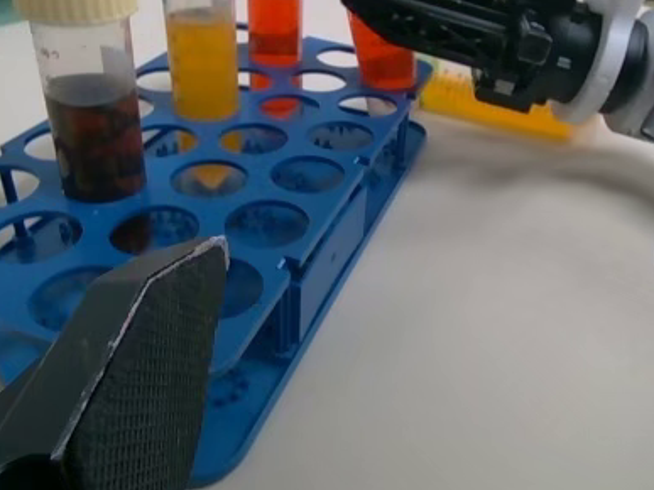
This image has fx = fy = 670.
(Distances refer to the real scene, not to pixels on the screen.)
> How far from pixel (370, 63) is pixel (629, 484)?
21.4 cm
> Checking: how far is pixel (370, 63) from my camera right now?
32.2 cm
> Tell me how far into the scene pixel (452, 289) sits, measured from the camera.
27.3 cm
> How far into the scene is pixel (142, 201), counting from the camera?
24.0 cm
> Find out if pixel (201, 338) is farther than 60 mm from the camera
yes
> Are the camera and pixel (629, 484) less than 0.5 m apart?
yes
